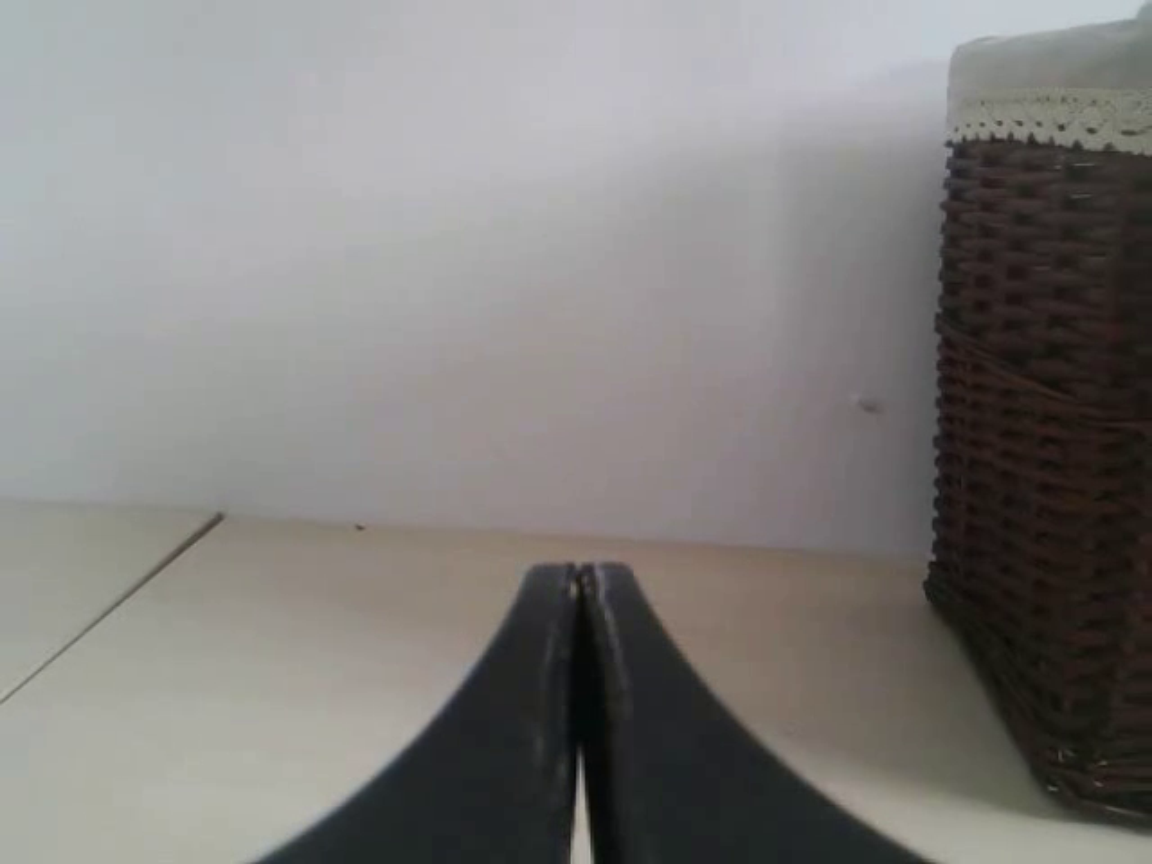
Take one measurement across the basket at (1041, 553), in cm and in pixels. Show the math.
Actual size ≈ 30.0 cm
Edges: (1038, 144), (1038, 774)
Size in the image = 774 − 144 = 630 px
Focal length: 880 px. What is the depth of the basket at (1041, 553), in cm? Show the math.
Depth = focal length × actual size / size in the image = 880 × 30.0 / 630 = 41.9 cm
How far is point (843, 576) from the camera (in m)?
0.641
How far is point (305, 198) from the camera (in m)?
0.638
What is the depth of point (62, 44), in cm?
62.7
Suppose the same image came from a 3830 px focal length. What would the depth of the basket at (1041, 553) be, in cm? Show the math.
Depth = focal length × actual size / size in the image = 3830 × 30.0 / 630 = 182.4 cm
